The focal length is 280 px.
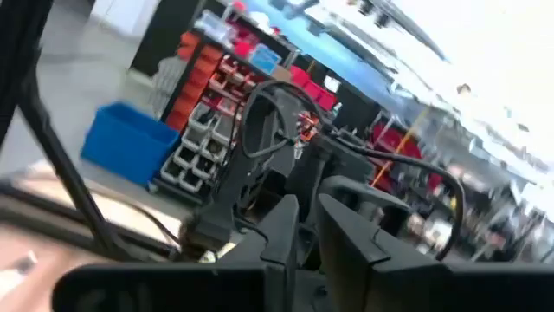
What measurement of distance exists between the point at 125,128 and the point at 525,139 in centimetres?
560.6

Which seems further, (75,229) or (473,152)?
(473,152)

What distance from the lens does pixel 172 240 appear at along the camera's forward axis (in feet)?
1.962

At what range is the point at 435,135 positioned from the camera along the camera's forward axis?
15.574 feet

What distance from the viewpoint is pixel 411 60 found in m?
4.479

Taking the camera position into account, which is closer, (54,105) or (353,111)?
(54,105)

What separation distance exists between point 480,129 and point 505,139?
41.1cm

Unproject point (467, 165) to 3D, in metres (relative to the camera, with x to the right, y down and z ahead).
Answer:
(3.203, 0.124, 4.727)

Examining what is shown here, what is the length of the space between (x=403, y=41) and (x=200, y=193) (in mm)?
3979

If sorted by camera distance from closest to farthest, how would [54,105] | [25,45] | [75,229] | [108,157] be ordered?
[25,45], [75,229], [108,157], [54,105]

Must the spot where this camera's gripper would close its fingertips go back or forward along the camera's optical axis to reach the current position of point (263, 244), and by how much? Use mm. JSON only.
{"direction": "back", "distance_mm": 43}

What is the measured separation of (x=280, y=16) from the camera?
14.652 feet

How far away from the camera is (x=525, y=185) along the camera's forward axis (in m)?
4.592

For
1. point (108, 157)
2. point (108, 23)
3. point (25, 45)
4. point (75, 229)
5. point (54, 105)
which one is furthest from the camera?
point (108, 23)

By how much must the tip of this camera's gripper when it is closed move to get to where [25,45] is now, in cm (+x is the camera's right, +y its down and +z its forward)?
(-35.6, -17.3, 27.1)

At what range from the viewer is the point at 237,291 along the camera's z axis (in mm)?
35

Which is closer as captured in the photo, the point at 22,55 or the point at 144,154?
the point at 22,55

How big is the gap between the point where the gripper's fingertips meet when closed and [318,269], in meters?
0.092

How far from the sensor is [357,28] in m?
4.422

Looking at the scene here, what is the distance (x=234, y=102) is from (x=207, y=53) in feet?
1.866

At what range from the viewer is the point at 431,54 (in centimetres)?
441.5

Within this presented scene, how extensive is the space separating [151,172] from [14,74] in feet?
6.303

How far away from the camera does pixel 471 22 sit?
338.5 cm

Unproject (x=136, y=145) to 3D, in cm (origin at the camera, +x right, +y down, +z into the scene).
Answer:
(-107.7, -10.2, 212.1)

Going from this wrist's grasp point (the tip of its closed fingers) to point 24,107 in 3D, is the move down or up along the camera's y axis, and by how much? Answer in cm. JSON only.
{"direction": "up", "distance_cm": 9.5}

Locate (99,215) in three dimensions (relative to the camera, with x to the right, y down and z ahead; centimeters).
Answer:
(-31.0, 9.8, 48.2)

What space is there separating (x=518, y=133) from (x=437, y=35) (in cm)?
213.0
